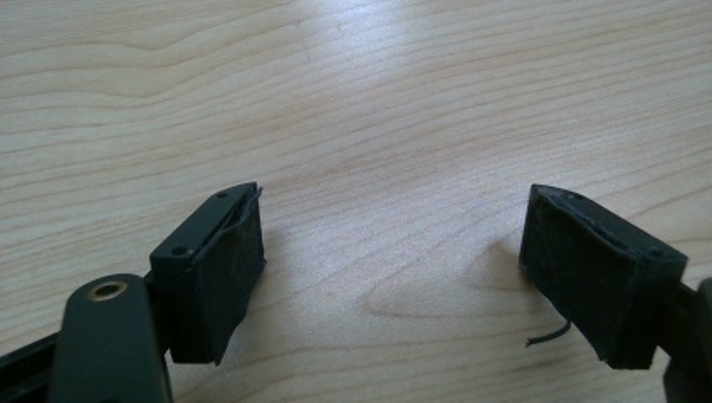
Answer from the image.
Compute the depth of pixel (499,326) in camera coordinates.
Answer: 98 millimeters
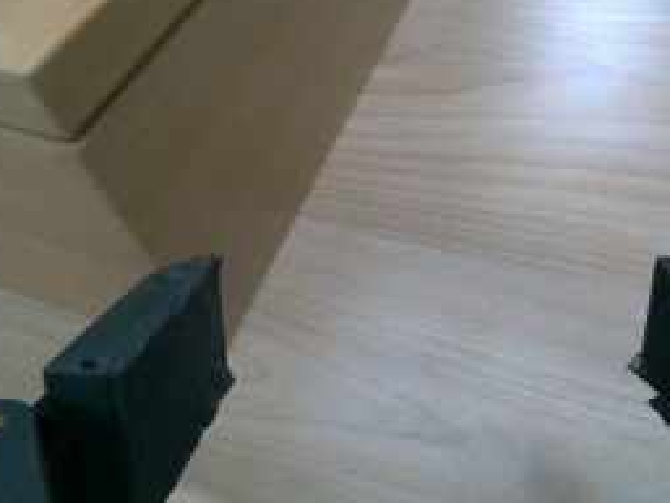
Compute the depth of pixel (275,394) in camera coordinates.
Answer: 139 millimeters
